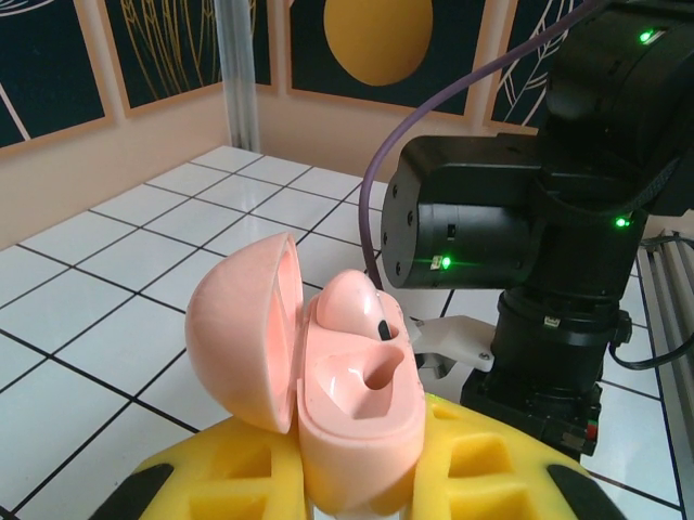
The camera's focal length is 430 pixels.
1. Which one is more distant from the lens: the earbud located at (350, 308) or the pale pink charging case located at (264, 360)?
the earbud
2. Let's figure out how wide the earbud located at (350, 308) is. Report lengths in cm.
1.3 cm
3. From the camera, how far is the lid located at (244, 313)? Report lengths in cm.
6.5 cm
